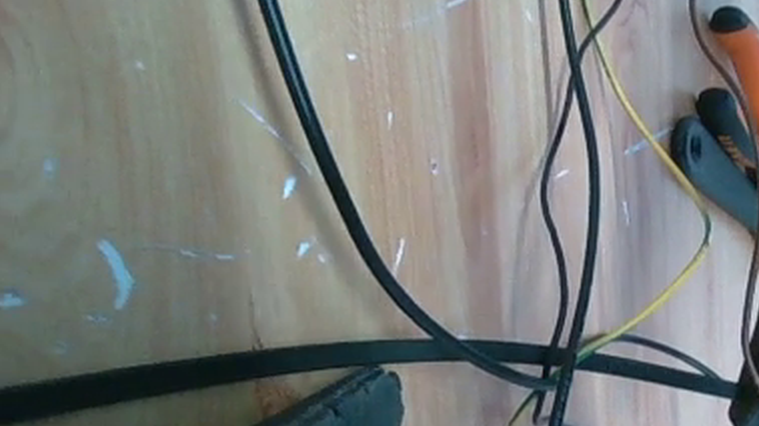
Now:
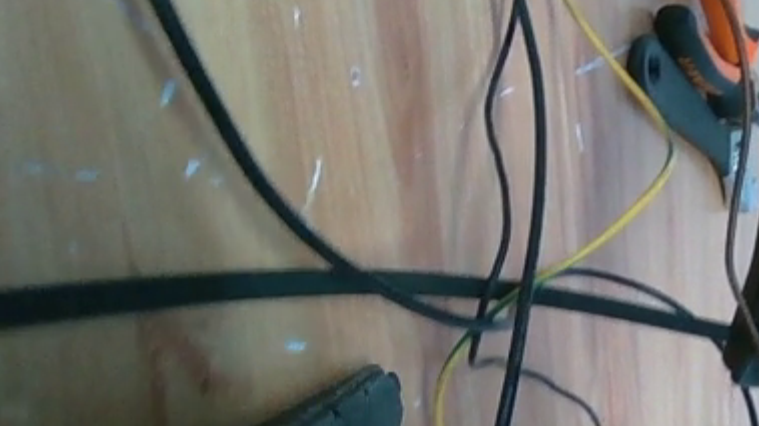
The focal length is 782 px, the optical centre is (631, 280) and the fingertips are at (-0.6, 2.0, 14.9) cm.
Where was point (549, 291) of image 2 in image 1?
[598, 356]
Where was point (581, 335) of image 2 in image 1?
[625, 396]
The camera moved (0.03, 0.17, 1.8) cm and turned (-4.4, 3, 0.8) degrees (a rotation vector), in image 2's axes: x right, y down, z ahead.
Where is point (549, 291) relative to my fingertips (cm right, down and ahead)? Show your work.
Same point in image 1: (598, 356)
Lens distortion: small
Without the rotation = (598, 356) rotated by (4.4, -3, -0.8) degrees = (558, 297)
Parallax in x = 558 - 549 = 9 px, too small to triangulate
Depth by eye ≈ 22.8 cm
Right of the camera = (x - centre x) × depth / focal length = (549 - 631) × 22.8 / 782 = -2.4 cm
Down from the camera = (y - centre y) × depth / focal length = (291 - 280) × 22.8 / 782 = 0.3 cm
From the fingertips = (right, down, depth) - fingertips = (-2.4, 0.3, 22.8) - (-0.6, 2.0, 14.9) = (-1.8, -1.7, 7.9) cm
Between the fingers? no
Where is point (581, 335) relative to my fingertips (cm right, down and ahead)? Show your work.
Same point in image 1: (625, 396)
Lens distortion: small
Without the rotation = (625, 396) rotated by (4.4, -3, -0.8) degrees = (585, 336)
Parallax in x = 585 - 581 = 4 px, too small to triangulate
Depth by eye ≈ 25.1 cm
Right of the camera = (x - centre x) × depth / focal length = (581 - 631) × 25.1 / 782 = -1.6 cm
Down from the camera = (y - centre y) × depth / focal length = (335 - 280) × 25.1 / 782 = 1.8 cm
From the fingertips = (right, down, depth) - fingertips = (-1.6, 1.8, 25.1) - (-0.6, 2.0, 14.9) = (-1.0, -0.2, 10.2) cm
Between the fingers? no
